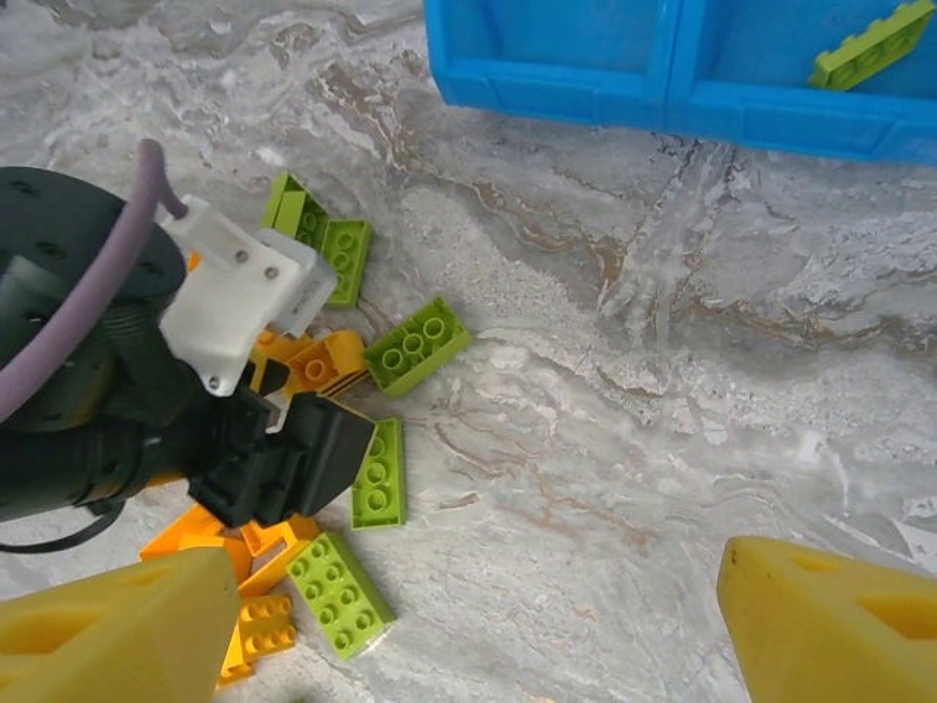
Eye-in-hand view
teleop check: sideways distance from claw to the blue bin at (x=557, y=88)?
right 5cm
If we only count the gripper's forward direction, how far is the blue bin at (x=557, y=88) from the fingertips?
31cm
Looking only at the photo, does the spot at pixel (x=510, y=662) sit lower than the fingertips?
yes
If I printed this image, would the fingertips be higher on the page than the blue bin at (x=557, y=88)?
no
